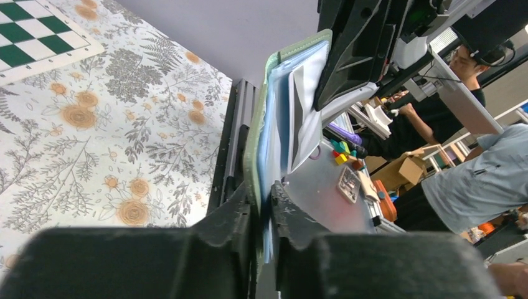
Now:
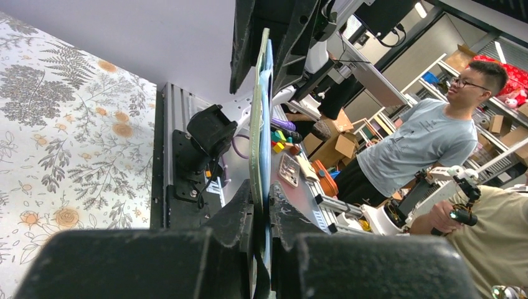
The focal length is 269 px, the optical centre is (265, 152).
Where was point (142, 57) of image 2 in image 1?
[224, 53]
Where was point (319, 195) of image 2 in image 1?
[377, 217]
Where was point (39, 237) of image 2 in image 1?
[115, 200]
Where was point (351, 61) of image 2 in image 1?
[438, 78]
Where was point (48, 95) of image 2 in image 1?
[141, 77]
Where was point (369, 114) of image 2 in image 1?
[445, 141]
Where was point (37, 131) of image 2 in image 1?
[128, 107]
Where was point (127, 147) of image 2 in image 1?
[198, 134]
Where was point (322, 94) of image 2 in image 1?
[396, 111]
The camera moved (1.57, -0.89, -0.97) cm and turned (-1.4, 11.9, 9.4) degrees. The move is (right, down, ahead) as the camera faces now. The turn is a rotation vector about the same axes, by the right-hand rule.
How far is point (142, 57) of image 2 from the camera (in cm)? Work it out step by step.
Same point in image 1: (224, 53)
Lens distortion: small
With the camera's turn undone = (224, 53) rotated by (1.4, -11.9, -9.4) degrees = (146, 52)
Disparity in y = 52 - 57 = -5 px, too small to triangulate
Estimated depth ~ 70.9 cm
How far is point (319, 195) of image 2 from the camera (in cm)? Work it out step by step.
Same point in image 1: (377, 217)
Lens distortion: small
With the camera's turn undone = (377, 217) rotated by (1.4, -11.9, -9.4) degrees = (323, 193)
Disparity in x = 323 - 319 = 4 px, too small to triangulate
Estimated depth ~ 87.2 cm
